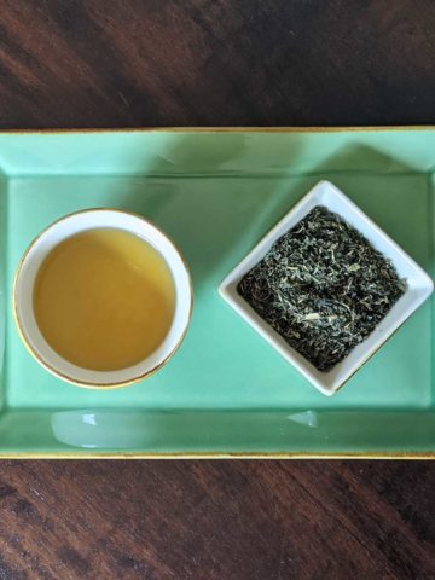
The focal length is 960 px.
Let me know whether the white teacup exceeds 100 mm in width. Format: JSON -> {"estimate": false}
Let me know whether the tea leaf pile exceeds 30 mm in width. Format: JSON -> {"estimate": true}
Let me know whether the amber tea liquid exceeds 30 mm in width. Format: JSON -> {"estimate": true}
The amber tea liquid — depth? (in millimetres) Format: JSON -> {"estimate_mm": 449}
